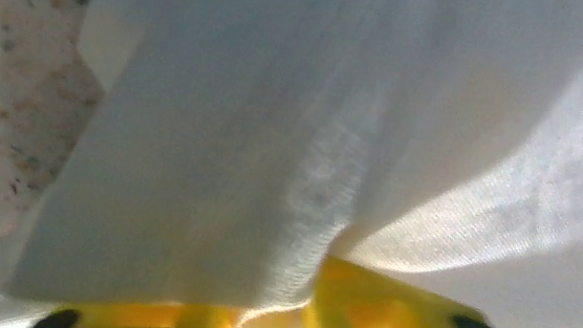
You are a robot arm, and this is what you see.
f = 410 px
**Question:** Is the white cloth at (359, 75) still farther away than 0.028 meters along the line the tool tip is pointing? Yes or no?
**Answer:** No.

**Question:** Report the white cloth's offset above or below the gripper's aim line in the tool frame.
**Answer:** 0.042 meters up in the tool frame.

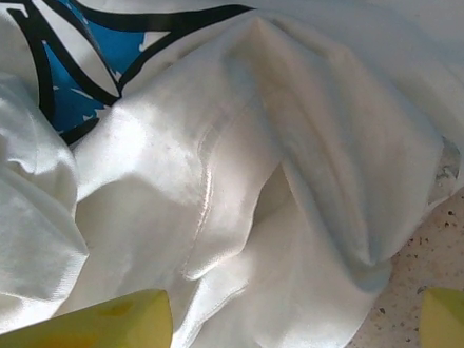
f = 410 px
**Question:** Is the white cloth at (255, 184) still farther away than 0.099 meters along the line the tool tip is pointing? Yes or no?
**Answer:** No.

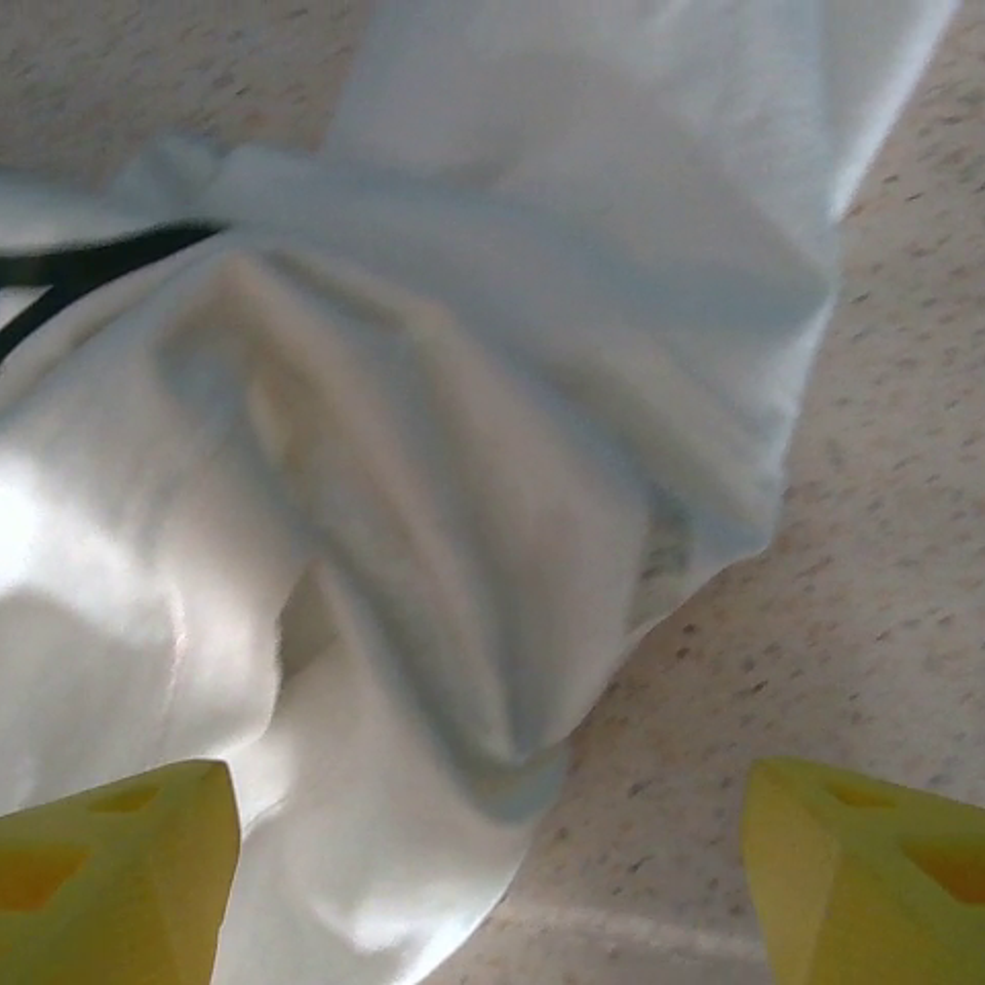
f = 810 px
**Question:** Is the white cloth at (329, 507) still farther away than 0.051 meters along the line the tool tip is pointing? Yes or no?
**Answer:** Yes.

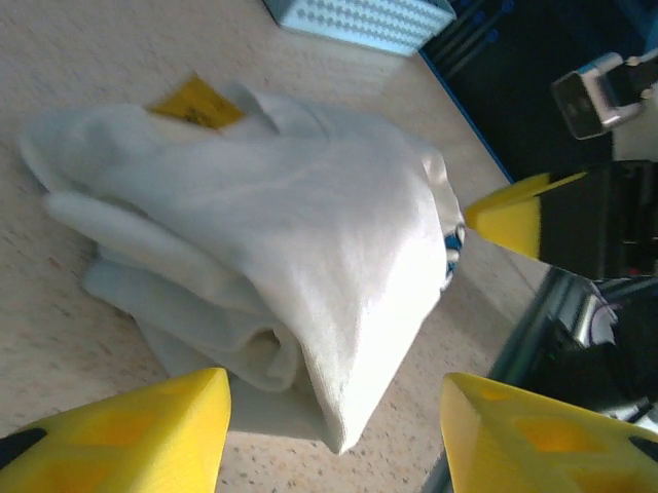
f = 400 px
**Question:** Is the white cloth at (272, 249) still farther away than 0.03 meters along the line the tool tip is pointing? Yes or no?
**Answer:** Yes.

